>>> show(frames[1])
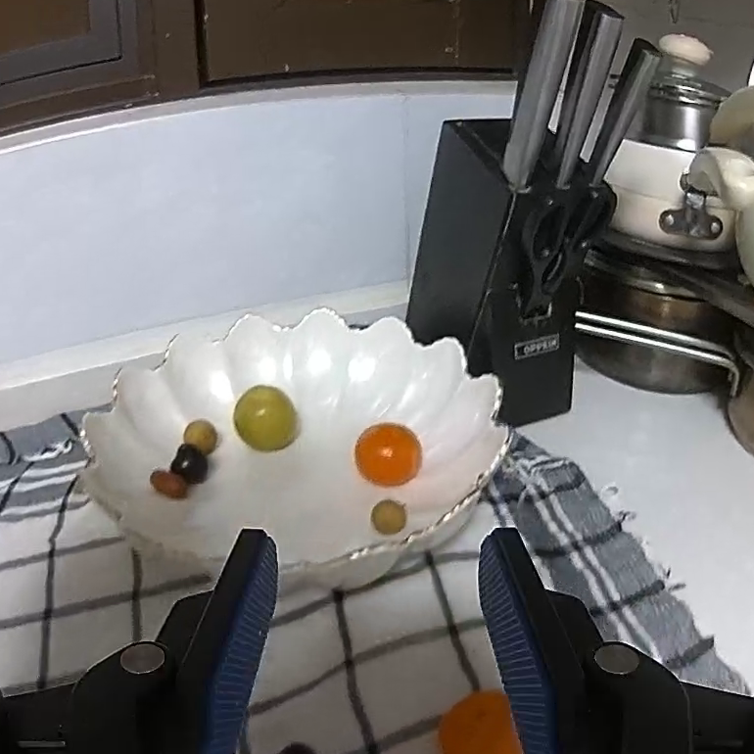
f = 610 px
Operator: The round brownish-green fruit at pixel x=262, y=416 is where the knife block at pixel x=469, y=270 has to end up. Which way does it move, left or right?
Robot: Left
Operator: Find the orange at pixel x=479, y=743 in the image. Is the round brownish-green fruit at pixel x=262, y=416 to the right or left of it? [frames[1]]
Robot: Left
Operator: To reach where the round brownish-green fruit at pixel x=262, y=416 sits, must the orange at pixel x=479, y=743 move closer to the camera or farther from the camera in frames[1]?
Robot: Farther
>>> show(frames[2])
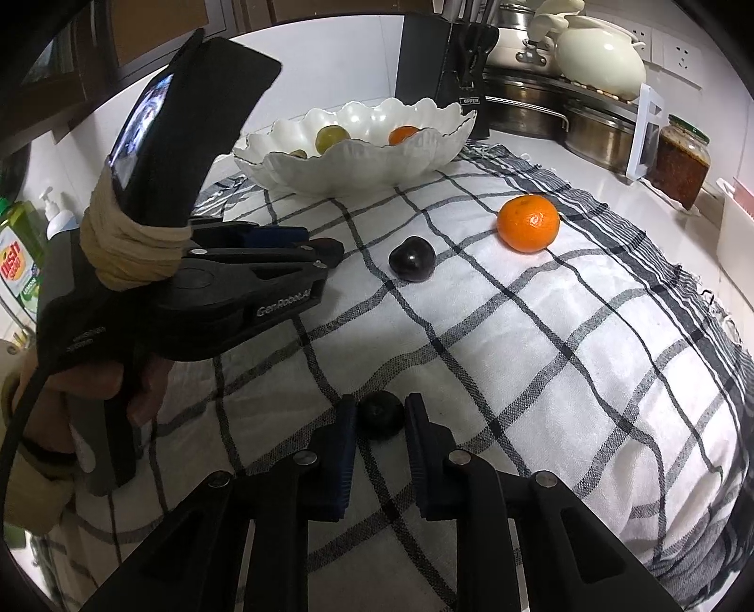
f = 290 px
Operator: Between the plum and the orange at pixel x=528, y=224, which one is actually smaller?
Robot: The plum
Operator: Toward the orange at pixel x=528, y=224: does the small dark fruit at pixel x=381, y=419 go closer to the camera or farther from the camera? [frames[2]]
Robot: Farther
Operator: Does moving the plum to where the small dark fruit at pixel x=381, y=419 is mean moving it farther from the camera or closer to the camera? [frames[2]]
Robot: Closer
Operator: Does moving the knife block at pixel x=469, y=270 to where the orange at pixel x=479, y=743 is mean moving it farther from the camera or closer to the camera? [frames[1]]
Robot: Closer
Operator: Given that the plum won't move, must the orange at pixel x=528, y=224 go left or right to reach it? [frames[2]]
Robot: Left
